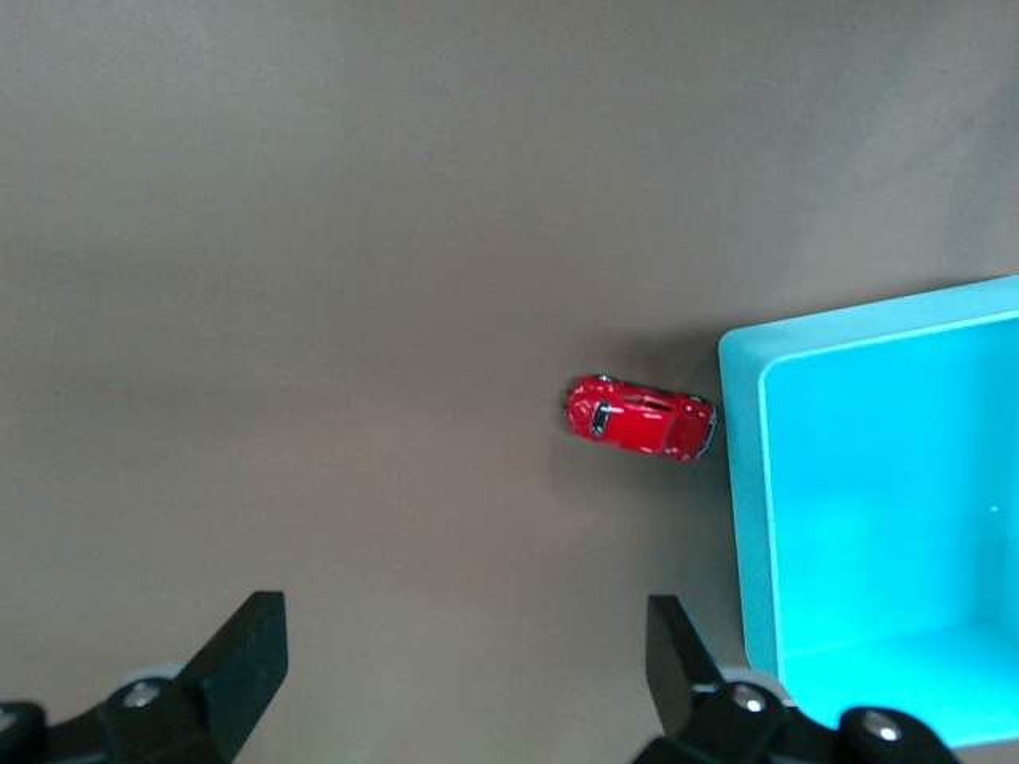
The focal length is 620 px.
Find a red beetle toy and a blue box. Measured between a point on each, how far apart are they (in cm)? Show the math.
Red beetle toy: at (639, 419), depth ≈ 43.1 cm
Blue box: at (741, 508), depth ≈ 45.3 cm
Gap across the image ≈ 10.5 cm
Depth gap = 45.3 − 43.1 = 2.2 cm
Straight-line distance = √(gap across the image² + depth gap²) = √(10.5² + 2.2²) = 10.7 cm
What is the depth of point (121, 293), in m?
0.425
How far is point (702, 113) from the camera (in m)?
0.397
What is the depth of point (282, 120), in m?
0.392
